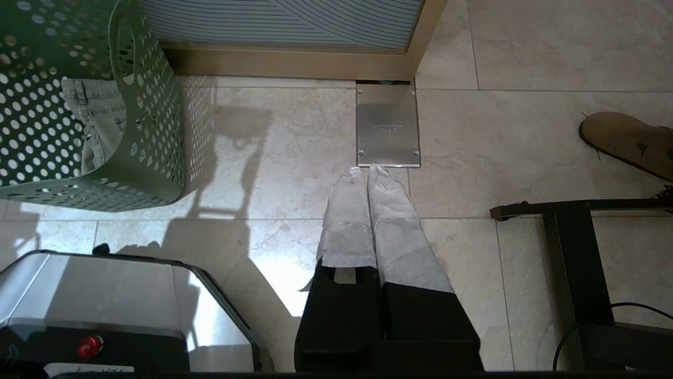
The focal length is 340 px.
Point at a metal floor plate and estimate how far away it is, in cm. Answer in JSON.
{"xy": [388, 124], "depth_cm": 79.3}
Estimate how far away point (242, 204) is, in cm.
74.6
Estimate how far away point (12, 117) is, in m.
0.600
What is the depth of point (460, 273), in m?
0.705
